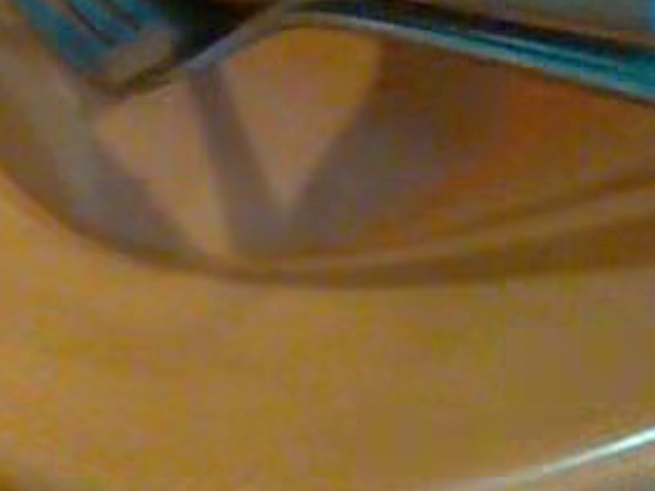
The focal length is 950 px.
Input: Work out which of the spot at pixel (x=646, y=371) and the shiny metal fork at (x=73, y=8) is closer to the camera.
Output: spot at pixel (x=646, y=371)
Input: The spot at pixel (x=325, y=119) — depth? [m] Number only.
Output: 0.124
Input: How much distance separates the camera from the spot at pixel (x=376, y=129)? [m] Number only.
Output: 0.121
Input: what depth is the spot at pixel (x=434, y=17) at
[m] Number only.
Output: 0.091
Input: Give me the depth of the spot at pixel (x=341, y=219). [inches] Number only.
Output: 4.6
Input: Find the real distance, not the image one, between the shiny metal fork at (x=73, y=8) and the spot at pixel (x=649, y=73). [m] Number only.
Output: 0.075
